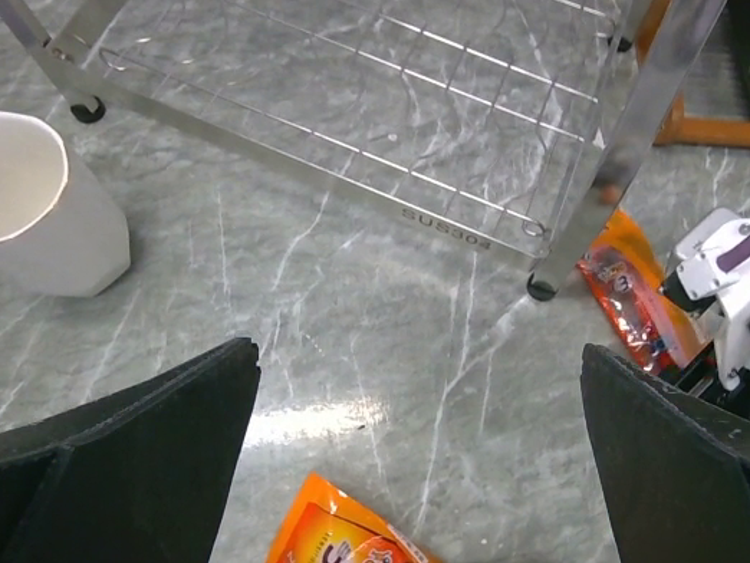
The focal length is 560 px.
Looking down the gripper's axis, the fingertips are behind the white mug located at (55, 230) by 13.5 centimeters.
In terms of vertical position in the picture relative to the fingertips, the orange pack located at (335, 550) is further down.
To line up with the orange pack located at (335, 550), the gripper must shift left.
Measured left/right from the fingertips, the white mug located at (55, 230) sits 20.8 centimeters left.
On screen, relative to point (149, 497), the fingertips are higher.
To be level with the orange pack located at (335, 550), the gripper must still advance 0.8 centimeters.
